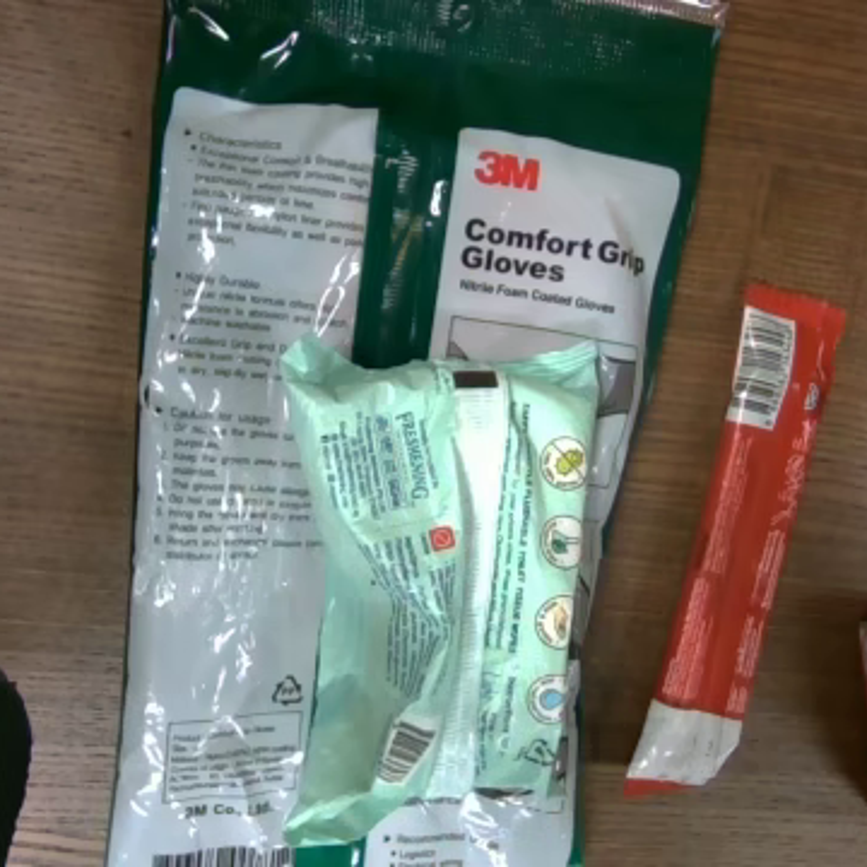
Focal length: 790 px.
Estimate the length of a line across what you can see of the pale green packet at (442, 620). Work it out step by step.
Actual size ~ 10.9 cm
Edge pixels: (440, 363), (445, 796)
Apparent size = sqrt((445 - 440)**2 + (796 - 363)**2) = 433 px
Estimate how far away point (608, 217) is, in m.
0.202
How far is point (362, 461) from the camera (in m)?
0.174
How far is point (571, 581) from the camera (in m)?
0.186
